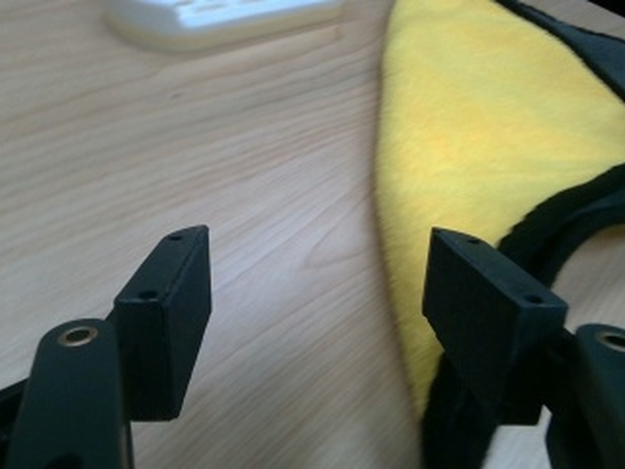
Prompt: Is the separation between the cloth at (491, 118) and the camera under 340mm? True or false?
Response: True

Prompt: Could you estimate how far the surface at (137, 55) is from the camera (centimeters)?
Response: Approximately 21.0cm

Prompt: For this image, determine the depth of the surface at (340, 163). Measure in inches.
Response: Approximately 7.7in

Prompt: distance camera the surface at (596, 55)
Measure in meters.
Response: Approximately 0.313m

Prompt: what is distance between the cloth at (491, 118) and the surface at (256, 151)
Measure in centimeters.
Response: Approximately 13.4cm

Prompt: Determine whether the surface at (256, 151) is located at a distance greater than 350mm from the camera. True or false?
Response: False

